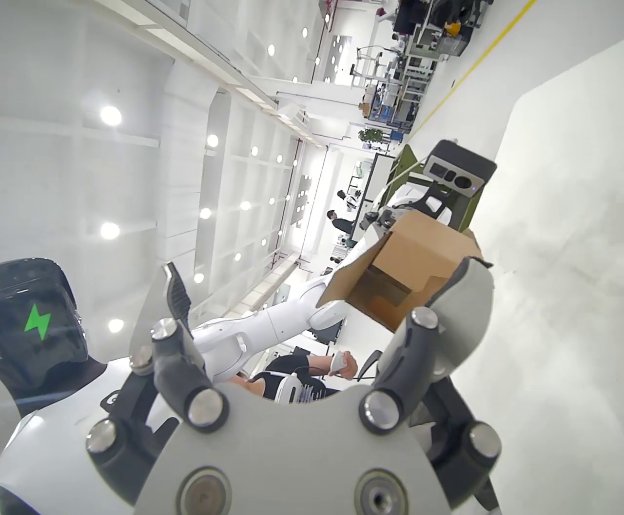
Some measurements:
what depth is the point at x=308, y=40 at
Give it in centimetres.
512.4 cm.
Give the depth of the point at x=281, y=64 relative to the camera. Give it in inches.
196.9 in.
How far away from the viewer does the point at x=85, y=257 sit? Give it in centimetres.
297.3 cm.
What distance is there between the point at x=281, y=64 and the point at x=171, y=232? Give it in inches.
169.2 in.
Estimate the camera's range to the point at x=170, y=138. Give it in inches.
137.7 in.
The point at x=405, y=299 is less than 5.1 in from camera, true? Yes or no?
No.
